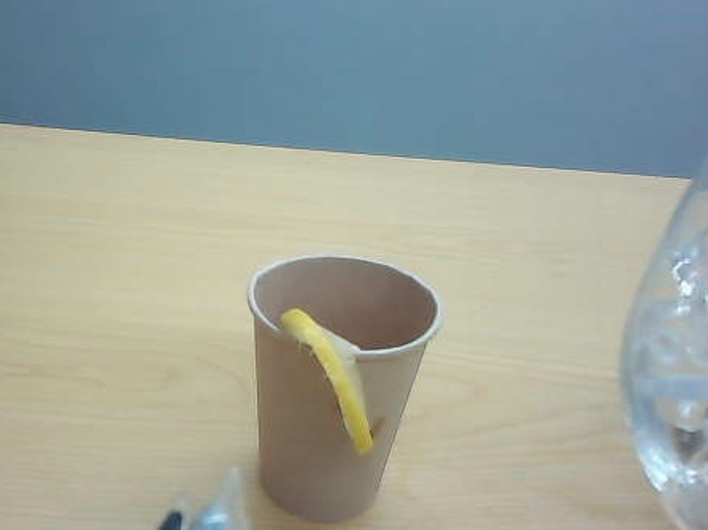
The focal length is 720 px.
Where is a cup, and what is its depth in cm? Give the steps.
Position in the image: (367, 300)
Endpoints: (341, 255), (359, 513)
Span in pixels = sqrt((359 - 341)^2 + (513 - 255)^2) = 259 px
Real span ≈ 10.9 cm
Distance = focal length * real span / span in pixels = 720 * 10.9 / 259 = 30.3 cm
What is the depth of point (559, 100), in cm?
69.1
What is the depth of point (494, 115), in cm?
69.9
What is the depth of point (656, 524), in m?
0.314
